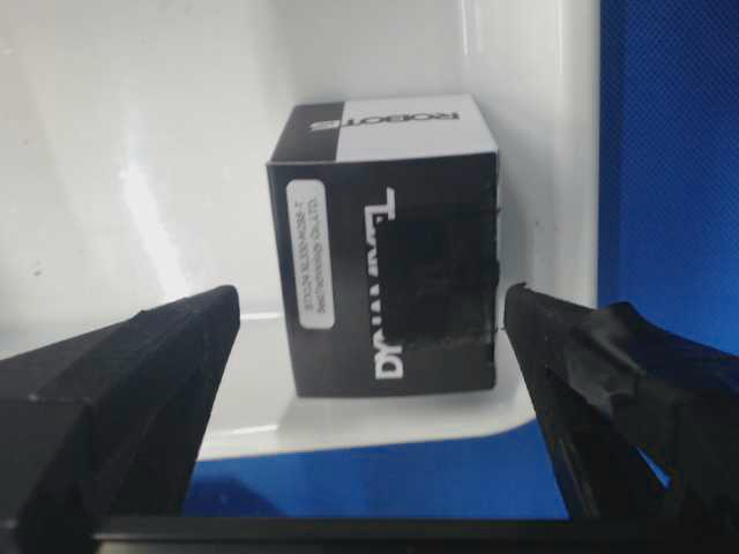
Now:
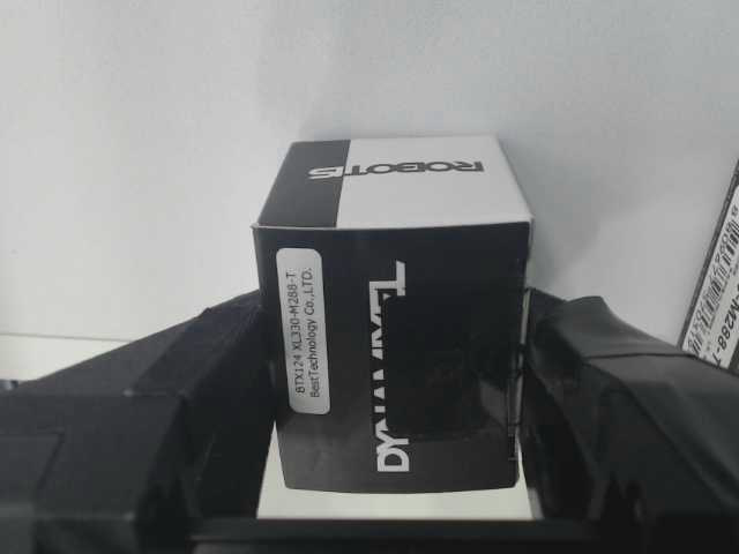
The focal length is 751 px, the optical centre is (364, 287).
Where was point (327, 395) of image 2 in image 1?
moved
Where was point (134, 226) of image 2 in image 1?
out of view
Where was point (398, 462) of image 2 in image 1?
moved
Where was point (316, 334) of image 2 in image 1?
moved
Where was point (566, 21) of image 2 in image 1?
out of view
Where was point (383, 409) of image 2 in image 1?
moved
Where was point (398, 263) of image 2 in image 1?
moved
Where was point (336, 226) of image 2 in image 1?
moved
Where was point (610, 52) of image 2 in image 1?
out of view
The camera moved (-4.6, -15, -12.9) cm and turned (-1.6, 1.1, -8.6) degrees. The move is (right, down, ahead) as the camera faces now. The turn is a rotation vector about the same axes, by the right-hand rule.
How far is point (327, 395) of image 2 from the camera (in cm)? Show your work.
Match in image 1: it moved, so can't triangulate
Depth ~ 14.1 cm
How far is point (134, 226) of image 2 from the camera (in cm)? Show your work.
Match in image 1: out of view, so can't triangulate
Depth ~ 18.7 cm
